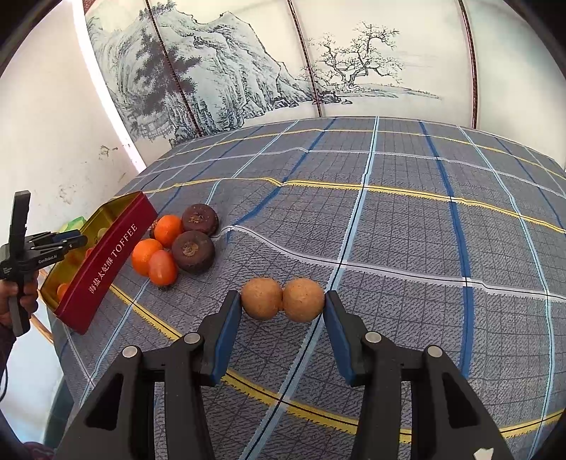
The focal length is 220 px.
Question: What is the depth value of pixel (221, 361) (millimetres)?
Answer: Roughly 71 millimeters from the viewpoint.

Question: If I drew a straight line from pixel (221, 361) to pixel (272, 268), how long would it be (millimetres)?
Answer: Around 101 millimeters, point to point.

Question: what depth is pixel (149, 243) at
In millimetres, please.
Answer: 199 millimeters, roughly.

Question: Determine whether pixel (391, 184) is positioned farther from the camera than pixel (272, 268). (Y/N)
Answer: Y

Question: Give me the depth of pixel (390, 230). In millimetres, please.
Answer: Roughly 175 millimeters.

Question: Is pixel (246, 151) nearer than 330 millimeters to the camera or not? (Y/N)
Answer: N

Question: How far is pixel (305, 132) from me, looking through this camera (millimetres)?
Answer: 419 millimeters, roughly.

